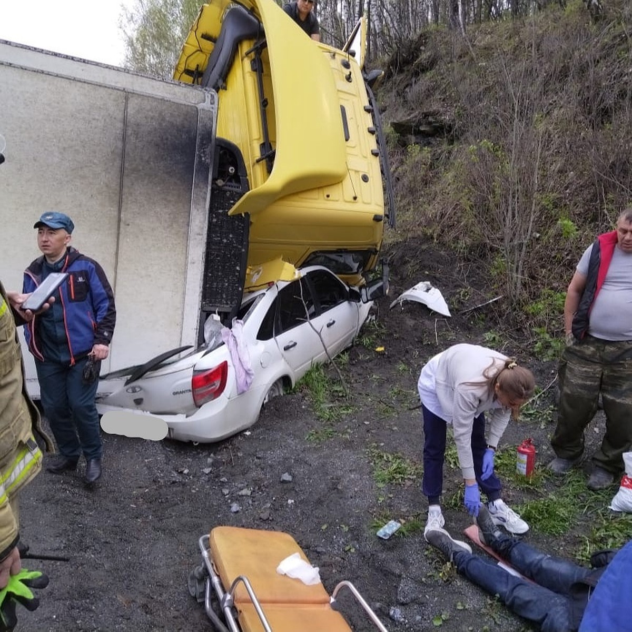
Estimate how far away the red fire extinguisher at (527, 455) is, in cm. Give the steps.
Edge pixels: (528, 438), (526, 477)
Physical span ≈ 27.9 cm
Apparent span = √((528 − 526)² + (477 − 438)²) = 39 px
Focal length ≈ 520 px
Distance from the camera = focal length × physical span / apparent span = 520 × 27.9 / 39 = 372.0 cm
